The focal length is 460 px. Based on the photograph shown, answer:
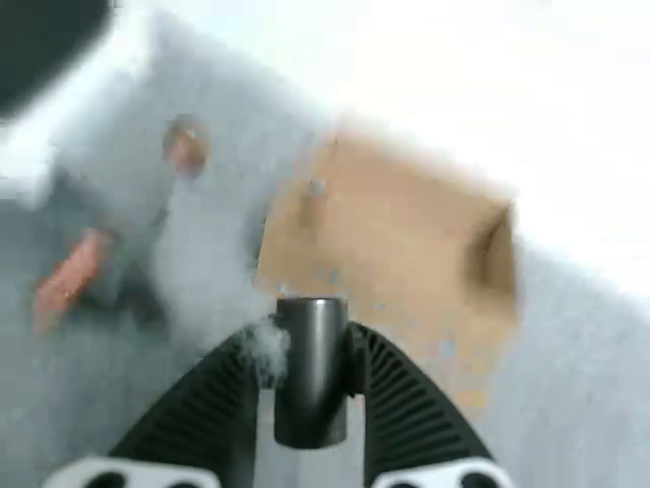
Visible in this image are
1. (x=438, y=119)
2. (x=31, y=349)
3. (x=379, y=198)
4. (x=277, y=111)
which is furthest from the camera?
(x=277, y=111)

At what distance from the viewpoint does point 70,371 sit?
21.8 cm

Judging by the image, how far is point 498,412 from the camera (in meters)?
0.275

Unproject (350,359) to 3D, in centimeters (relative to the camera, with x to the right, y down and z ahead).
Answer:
(0.4, 2.9, 11.7)

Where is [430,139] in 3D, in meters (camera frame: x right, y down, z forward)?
(0.091, -0.101, 0.443)

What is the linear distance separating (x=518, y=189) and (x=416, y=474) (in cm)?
39.4

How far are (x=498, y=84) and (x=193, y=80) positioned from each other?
1.041ft

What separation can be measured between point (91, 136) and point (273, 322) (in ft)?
1.069

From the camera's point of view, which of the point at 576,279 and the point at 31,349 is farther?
the point at 576,279

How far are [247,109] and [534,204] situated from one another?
1.002 feet

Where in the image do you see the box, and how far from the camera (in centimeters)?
[406, 234], 38.8 centimeters

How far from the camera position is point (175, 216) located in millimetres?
323

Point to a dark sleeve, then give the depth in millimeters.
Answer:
(310, 367), 112 millimeters

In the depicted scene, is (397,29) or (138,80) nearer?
(397,29)

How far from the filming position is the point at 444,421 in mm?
89

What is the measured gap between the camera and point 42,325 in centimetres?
23.1

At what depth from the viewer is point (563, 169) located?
401mm

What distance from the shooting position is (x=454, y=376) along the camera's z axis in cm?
28.5

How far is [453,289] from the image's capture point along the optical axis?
35.1cm
